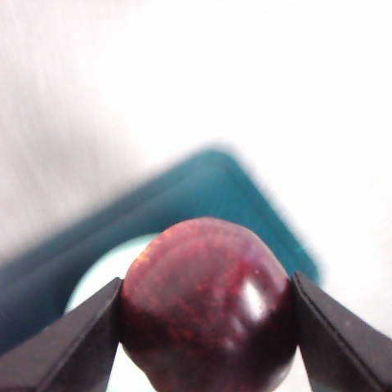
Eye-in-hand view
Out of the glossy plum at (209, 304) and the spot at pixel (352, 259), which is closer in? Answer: The glossy plum at (209, 304) is closest.
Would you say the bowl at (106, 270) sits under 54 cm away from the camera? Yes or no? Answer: Yes
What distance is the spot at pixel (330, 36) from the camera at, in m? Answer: Somewhere near 0.394 m.
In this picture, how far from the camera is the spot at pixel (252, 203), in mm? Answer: Maybe 317 mm.
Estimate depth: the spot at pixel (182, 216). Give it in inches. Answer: Around 11.9 in.
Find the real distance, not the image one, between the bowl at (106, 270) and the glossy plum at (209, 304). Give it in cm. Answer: I get 17.5 cm.
